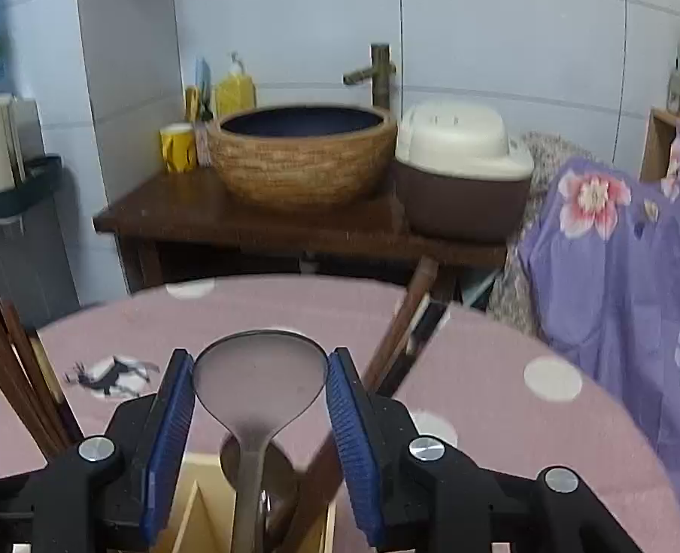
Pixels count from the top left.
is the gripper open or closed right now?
open, with a gap between the jaws
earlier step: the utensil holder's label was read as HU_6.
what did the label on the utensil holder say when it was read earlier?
the label said HU_6.
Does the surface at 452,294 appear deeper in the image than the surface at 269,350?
Yes.
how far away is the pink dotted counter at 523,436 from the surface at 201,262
roughly 30.5in
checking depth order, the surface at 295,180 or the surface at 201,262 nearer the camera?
The surface at 295,180, I think.
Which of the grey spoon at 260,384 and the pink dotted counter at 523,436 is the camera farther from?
The pink dotted counter, I'd say.
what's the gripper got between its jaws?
a grey translucent spoon
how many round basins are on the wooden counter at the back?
there is one round basin on the counter.
